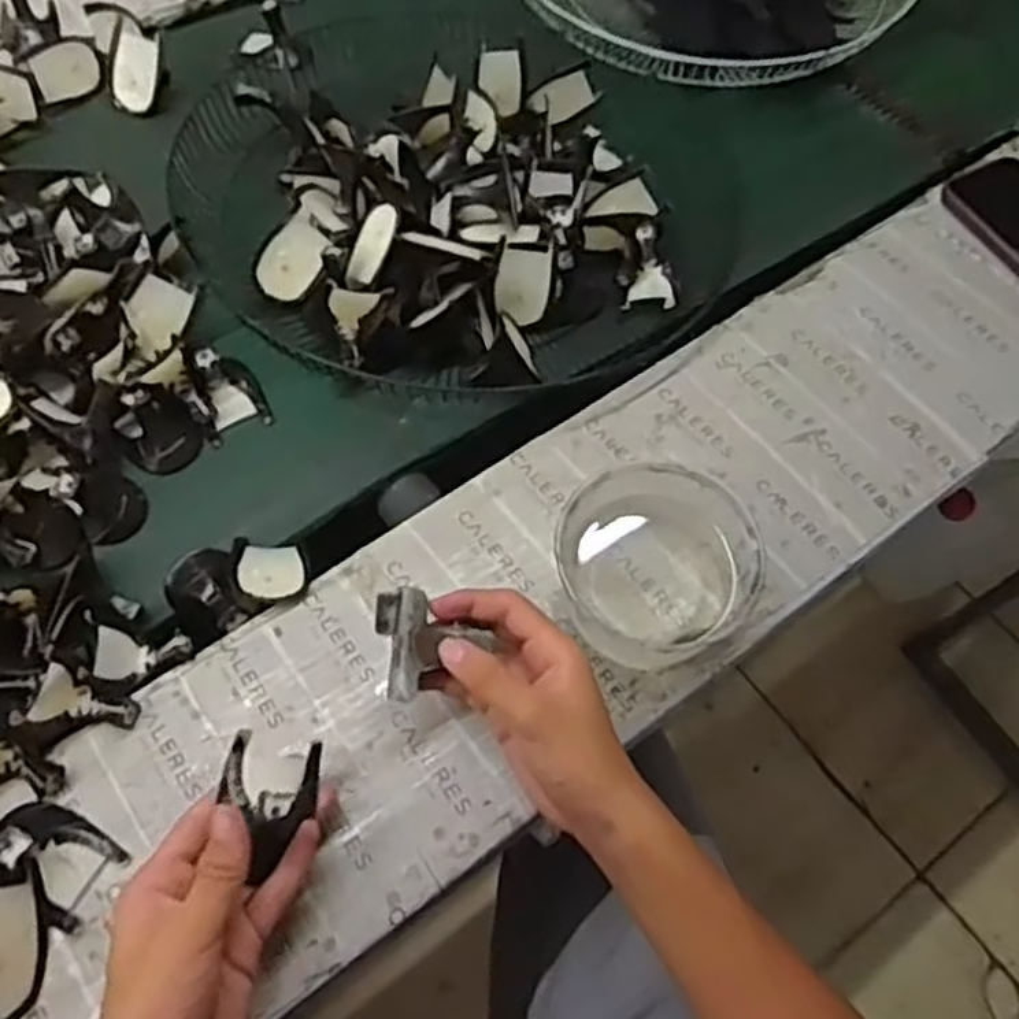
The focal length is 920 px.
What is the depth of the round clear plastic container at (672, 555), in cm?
55.0
